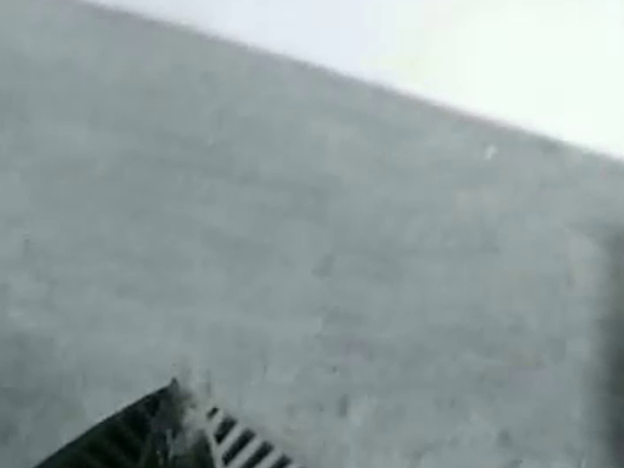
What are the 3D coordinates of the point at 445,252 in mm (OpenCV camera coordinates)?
(62, 9, 382)

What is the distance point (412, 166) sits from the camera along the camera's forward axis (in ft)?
1.39

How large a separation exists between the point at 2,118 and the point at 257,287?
173 mm

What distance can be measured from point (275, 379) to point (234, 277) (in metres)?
0.06

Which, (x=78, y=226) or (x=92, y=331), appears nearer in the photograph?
(x=92, y=331)

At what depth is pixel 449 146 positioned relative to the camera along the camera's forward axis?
44.0cm

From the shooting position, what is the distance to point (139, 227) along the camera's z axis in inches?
14.41

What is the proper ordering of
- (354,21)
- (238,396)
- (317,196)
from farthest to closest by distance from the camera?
1. (354,21)
2. (317,196)
3. (238,396)

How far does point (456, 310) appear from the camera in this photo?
1.171 feet

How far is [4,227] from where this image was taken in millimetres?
354

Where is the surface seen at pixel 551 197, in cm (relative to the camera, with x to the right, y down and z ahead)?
(12.0, -1.8, 42.0)

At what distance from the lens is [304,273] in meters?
0.36

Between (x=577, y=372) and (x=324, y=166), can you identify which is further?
(x=324, y=166)

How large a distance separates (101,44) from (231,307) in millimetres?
212

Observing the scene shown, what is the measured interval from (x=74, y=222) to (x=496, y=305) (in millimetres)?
196

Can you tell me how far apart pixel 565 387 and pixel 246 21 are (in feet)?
0.91

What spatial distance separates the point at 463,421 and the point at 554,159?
18.3 centimetres

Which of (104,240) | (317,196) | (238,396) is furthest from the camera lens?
(317,196)

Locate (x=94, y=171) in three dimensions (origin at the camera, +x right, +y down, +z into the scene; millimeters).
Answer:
(-108, -31, 389)

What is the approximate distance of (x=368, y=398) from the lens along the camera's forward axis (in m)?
0.32

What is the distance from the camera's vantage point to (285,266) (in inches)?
14.23

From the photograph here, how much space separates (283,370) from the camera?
1.052 ft

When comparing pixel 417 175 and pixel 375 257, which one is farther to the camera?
pixel 417 175
